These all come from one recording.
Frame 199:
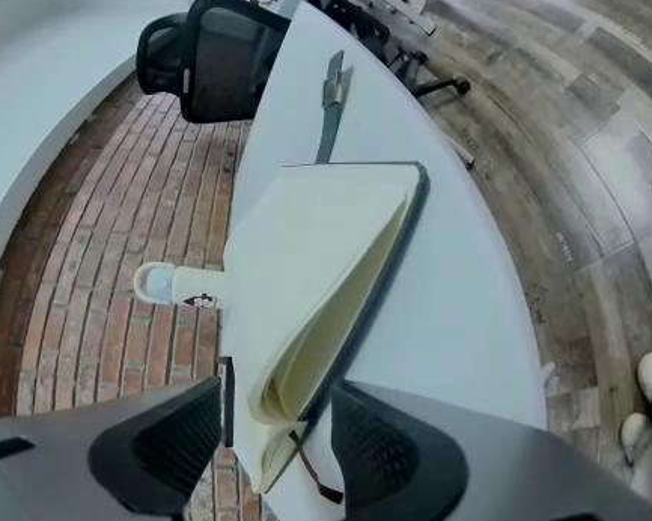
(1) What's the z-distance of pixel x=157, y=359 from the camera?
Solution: 42.3 cm
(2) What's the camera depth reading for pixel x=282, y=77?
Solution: 35.5 cm
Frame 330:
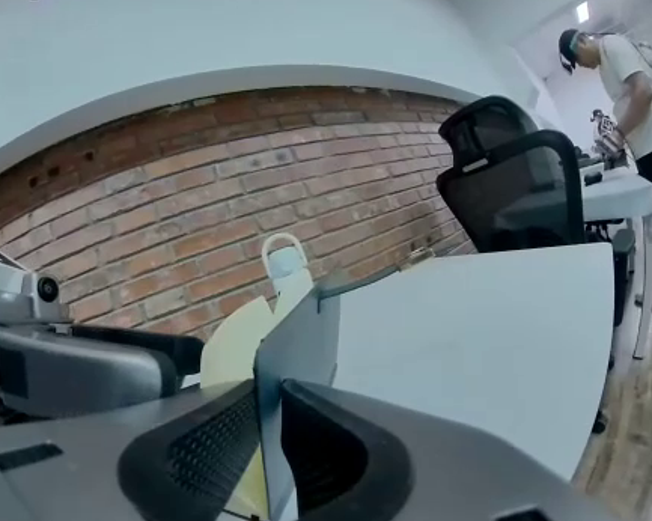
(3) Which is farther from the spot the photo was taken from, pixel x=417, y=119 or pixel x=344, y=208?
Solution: pixel x=417, y=119
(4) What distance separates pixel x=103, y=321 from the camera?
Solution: 37.9 cm
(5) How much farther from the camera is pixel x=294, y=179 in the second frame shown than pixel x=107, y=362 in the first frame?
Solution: 30.7 cm
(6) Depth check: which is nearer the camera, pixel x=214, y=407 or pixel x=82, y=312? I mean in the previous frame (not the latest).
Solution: pixel x=214, y=407
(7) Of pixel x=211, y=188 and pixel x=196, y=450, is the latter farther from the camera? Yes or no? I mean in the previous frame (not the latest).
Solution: no
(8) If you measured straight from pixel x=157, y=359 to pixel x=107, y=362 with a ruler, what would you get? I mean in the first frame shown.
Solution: 12.7 cm
